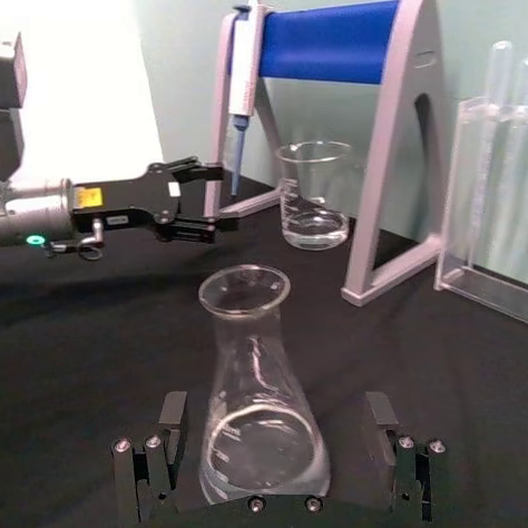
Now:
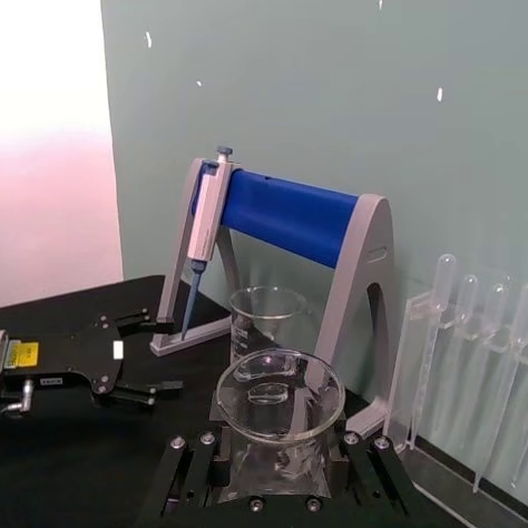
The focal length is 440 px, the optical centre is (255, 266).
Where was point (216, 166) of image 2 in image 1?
[248, 10]
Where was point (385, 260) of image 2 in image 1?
[434, 67]
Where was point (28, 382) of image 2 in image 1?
[97, 220]
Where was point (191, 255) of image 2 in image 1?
[232, 113]
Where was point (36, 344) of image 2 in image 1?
[98, 189]
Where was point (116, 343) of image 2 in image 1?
[171, 184]
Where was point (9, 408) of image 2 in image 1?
[84, 242]
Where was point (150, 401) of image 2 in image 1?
[210, 228]
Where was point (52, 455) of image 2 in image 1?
[128, 302]
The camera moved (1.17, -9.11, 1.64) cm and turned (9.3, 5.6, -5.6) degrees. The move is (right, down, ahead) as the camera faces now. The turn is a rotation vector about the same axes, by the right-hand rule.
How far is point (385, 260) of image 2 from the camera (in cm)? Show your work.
Match in image 1: (434, 67)
Lens distortion: small
Without the rotation = (434, 67) rotated by (-9.3, -5.6, 5.6) degrees = (391, 167)
Parallax in y = 167 - 260 = -93 px
Pixels from centre = 167 - 266 = -99 px
Depth = (focal length × move down - pixels from centre × move ahead) / parallax = (440 × (-9.11) - (-99) × 1.64) / (-93) = (-4008.4 - (-162.36)) / (-93) = -3846.04 / (-93) = 41.4 cm
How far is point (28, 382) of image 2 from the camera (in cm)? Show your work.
Match in image 1: (97, 220)
Lens distortion: small
Without the rotation = (97, 220) rotated by (-9.3, -5.6, 5.6) degrees = (50, 273)
Parallax in y = 273 - 382 = -109 px
Pixels from centre = 273 - 266 = 7 px
Depth = (focal length × move down - pixels from centre × move ahead) / parallax = (440 × (-9.11) - 7 × 1.64) / (-109) = (-4008.4 - 11.48) / (-109) = -4019.88 / (-109) = 36.9 cm
